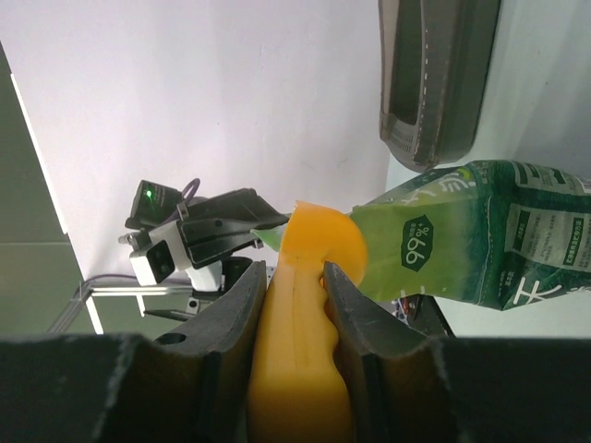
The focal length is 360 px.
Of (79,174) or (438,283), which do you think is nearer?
(438,283)

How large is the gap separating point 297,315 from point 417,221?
0.208 meters

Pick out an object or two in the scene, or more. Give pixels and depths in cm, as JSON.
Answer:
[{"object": "scoop", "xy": [304, 314], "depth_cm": 10.4}]

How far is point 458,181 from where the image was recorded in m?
0.297

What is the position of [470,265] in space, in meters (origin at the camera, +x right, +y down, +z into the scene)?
(0.150, 0.039, 0.308)

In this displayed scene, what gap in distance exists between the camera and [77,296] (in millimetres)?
1115

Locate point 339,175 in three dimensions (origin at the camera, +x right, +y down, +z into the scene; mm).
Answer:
(120, -124, 1020)

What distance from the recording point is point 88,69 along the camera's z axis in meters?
0.861

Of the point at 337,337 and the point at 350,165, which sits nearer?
the point at 337,337

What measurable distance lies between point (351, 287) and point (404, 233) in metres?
0.190

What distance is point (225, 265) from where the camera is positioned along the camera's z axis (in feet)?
2.453

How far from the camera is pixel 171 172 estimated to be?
994mm

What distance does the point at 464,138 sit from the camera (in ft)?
1.685

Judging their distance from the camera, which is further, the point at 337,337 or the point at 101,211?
the point at 101,211

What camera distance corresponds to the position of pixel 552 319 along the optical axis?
36.9 cm

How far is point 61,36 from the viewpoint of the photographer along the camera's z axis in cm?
82.6

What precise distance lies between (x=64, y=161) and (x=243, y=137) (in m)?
0.489

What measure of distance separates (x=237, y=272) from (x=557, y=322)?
552 millimetres
